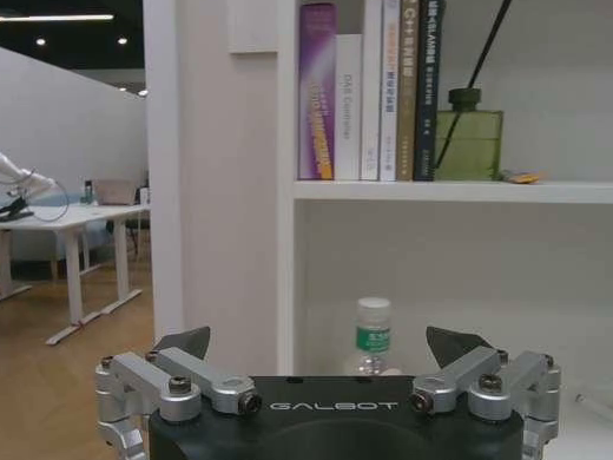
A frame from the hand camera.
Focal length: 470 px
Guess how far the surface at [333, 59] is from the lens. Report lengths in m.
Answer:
0.540 m
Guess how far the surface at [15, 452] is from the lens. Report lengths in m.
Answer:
1.765 m
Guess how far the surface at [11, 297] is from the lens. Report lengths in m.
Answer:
3.667 m
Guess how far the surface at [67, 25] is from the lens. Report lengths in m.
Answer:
5.536 m
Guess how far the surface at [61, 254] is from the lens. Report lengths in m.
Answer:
4.120 m
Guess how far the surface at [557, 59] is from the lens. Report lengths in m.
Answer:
0.692 m
